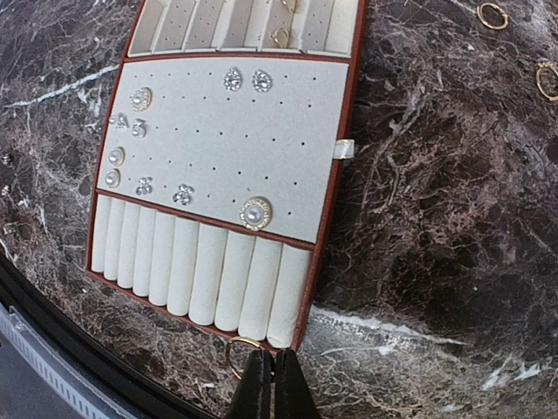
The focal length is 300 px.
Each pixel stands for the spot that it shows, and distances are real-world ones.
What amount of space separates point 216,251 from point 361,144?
94mm

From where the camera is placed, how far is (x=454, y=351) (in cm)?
13.6

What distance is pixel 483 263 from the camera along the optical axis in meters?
0.132

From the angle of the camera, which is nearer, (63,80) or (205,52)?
(205,52)

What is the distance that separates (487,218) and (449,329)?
64mm

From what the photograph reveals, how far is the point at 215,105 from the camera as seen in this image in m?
0.150

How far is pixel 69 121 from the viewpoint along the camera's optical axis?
0.720ft

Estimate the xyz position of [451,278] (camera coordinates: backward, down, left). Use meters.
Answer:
(-0.137, 0.037, -0.097)

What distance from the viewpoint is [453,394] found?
135 mm

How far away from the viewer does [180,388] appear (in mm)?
190

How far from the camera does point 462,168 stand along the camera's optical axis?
13.5 centimetres

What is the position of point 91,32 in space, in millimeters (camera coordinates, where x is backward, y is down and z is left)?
(-214, -168, 170)

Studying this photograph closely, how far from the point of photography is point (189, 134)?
0.155 metres

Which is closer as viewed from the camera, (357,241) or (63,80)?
(357,241)

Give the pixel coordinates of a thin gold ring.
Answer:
(234, 350)

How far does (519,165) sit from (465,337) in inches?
3.96

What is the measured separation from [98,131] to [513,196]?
28.6 centimetres
